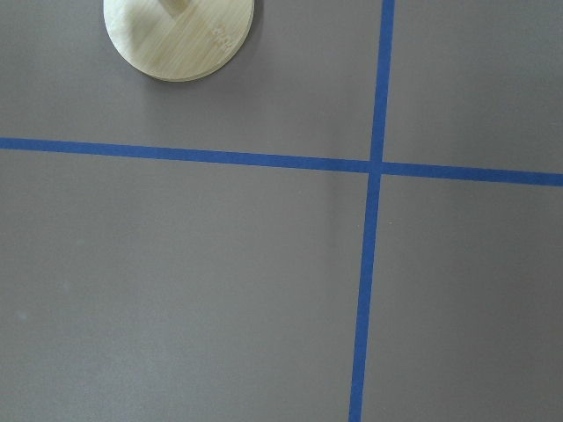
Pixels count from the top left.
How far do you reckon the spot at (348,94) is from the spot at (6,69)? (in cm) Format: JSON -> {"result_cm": 30.1}
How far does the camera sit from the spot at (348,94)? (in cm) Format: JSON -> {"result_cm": 33.0}
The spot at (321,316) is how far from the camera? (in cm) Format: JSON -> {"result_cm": 33.8}
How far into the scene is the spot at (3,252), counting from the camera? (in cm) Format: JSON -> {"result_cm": 36.5}
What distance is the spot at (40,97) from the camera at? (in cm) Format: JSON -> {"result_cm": 35.7}
